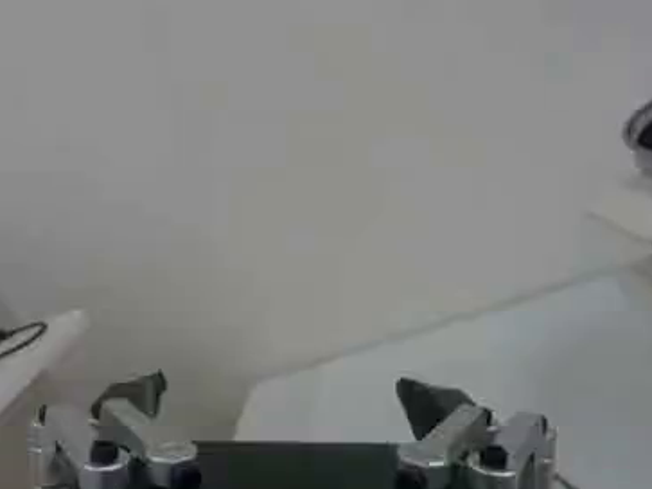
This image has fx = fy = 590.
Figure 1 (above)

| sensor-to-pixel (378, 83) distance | 67.8 centimetres |
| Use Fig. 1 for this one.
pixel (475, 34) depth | 65.3 centimetres |
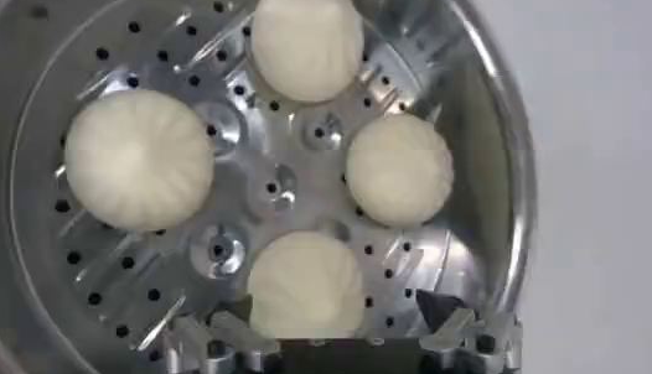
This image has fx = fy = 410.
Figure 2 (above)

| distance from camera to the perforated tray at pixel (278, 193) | 25.8 centimetres |
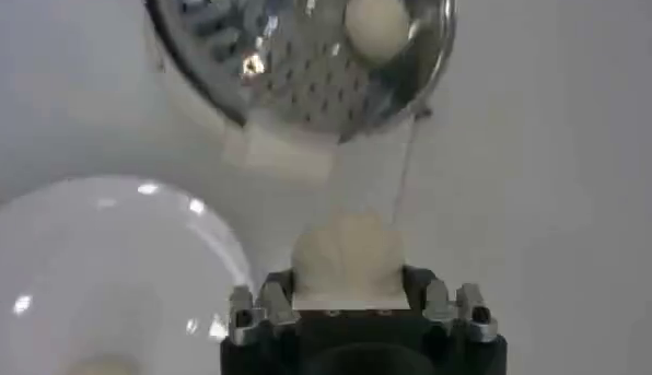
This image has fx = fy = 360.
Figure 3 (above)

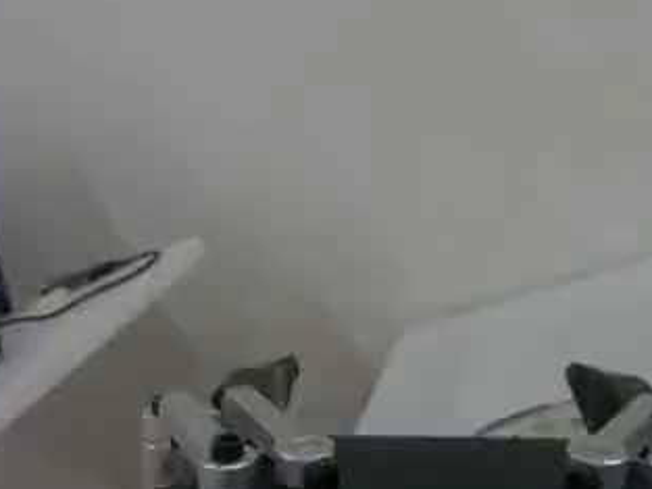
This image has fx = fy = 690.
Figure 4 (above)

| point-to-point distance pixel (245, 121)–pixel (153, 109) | 11.4 centimetres |
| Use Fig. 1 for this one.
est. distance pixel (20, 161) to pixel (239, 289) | 33.7 centimetres |
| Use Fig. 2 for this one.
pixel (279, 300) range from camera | 21.4 centimetres |
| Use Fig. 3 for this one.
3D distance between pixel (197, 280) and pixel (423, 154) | 40.6 centimetres |
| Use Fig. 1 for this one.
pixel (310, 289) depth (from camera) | 77.2 centimetres |
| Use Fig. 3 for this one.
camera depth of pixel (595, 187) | 73.7 centimetres |
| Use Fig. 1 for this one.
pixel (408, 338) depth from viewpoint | 76.9 centimetres |
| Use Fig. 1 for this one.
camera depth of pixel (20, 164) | 74.0 centimetres |
